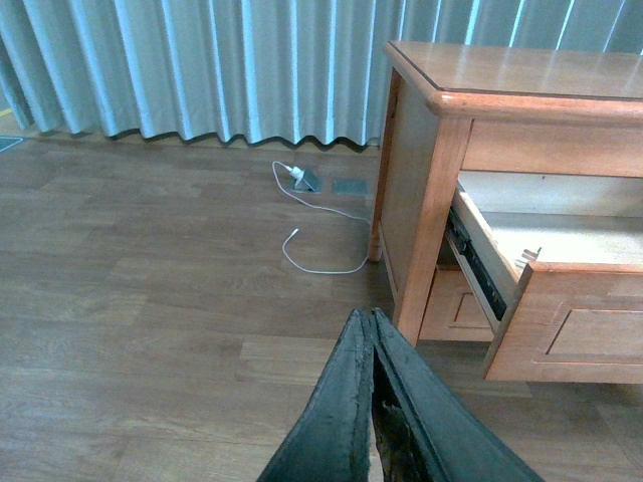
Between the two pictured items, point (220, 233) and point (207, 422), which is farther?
point (220, 233)

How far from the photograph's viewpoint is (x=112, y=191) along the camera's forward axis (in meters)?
1.322

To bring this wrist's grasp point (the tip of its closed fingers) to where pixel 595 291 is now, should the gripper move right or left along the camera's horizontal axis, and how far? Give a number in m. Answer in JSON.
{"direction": "right", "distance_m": 0.217}

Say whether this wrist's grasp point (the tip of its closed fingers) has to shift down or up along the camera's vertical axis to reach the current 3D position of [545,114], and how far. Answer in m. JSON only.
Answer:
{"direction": "up", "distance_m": 0.164}

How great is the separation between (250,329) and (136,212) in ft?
2.044

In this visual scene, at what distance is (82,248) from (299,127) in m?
0.951

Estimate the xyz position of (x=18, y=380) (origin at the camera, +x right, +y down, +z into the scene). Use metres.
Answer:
(-0.539, 0.238, 0.707)

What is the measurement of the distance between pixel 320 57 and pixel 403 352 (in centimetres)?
159.7

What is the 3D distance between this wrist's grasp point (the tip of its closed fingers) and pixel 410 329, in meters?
0.568

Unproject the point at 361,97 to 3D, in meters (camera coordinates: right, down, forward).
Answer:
(0.158, -0.584, 1.567)

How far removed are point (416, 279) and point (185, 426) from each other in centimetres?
43.8

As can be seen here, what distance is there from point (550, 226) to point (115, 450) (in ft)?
2.421

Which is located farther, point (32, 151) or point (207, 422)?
point (32, 151)

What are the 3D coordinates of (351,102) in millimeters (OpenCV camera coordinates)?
(122, -579, 1610)

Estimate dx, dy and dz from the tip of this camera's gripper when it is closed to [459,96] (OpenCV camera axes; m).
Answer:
(0.138, -0.180, 0.320)

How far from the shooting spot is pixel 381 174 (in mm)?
884

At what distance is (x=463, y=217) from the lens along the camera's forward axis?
1.601ft

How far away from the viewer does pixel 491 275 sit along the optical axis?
40.6 cm

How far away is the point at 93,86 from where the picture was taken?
1.530m

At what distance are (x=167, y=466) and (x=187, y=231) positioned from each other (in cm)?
67.4

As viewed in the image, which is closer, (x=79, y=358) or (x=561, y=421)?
(x=561, y=421)

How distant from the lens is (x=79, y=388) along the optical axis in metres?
0.698

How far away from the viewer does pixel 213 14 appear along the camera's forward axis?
1389mm

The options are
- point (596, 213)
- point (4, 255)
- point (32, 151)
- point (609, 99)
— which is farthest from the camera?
point (32, 151)

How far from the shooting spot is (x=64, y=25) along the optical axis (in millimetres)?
1443

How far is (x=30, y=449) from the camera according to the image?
0.604m

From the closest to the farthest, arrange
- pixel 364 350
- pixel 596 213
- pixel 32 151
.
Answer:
pixel 364 350, pixel 596 213, pixel 32 151
